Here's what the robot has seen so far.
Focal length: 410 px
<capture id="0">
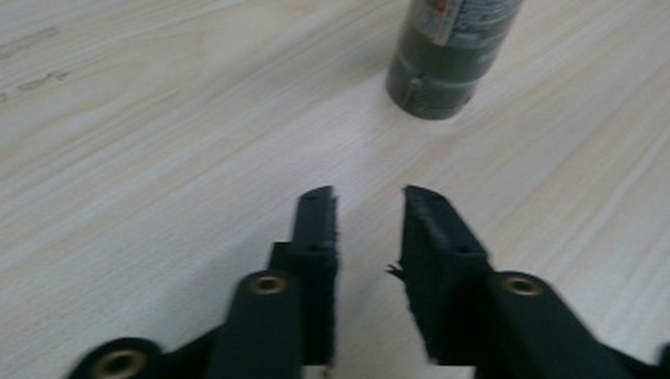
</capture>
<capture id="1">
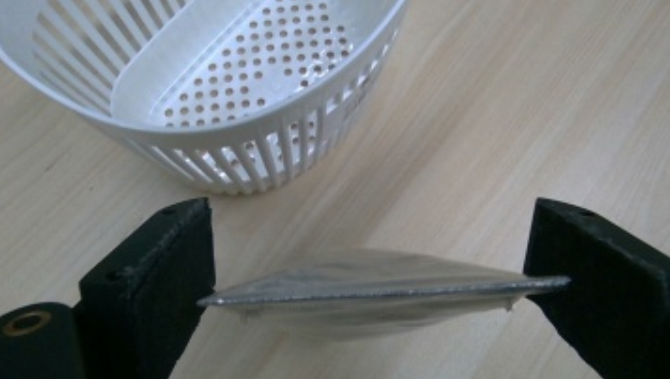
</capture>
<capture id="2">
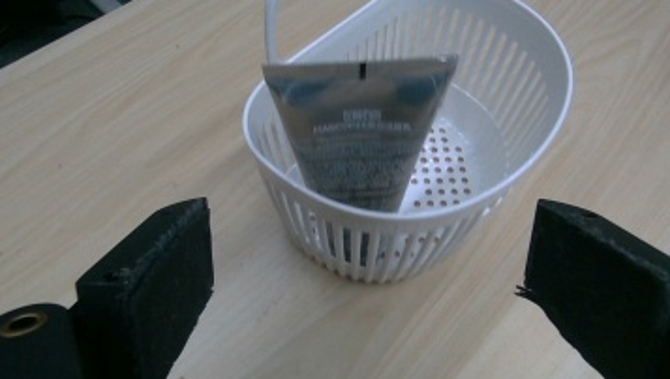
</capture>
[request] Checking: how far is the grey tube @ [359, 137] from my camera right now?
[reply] around 15.0 centimeters
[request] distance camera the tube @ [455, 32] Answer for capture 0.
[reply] around 13.7 centimeters
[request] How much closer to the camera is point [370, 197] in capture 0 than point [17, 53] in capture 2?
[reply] 111.8 centimeters
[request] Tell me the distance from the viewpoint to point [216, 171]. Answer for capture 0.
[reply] around 15.1 centimeters
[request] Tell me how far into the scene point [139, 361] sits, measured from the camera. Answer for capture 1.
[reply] around 6.7 centimeters
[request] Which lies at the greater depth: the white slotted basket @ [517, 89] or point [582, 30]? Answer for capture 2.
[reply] point [582, 30]
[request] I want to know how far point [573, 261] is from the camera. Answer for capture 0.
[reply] around 15.0 centimeters
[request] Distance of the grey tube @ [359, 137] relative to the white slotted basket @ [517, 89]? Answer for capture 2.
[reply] around 13.0 centimeters
